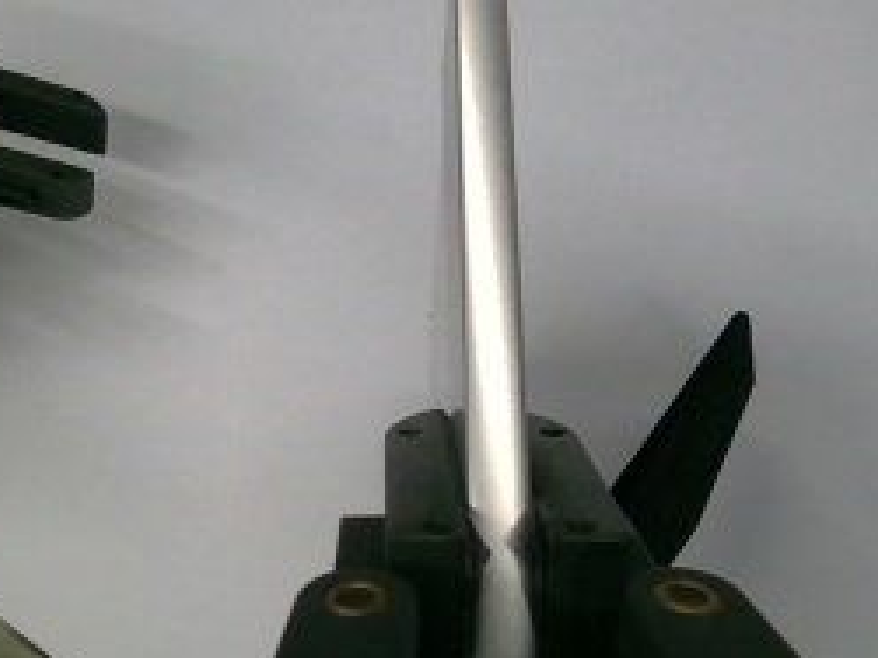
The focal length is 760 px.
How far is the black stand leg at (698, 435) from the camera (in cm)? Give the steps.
True size ≈ 2.2 cm
Endpoints: (664, 418), (726, 450)
Size in pixels = √((726 - 664)² + (450 - 418)²) = 70 px
Distance from the camera = focal length · true size / size in pixels = 760 · 2.2 / 70 = 23.9 cm
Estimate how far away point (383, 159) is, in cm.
30.9
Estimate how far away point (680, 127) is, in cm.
26.9
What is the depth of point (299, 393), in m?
0.295
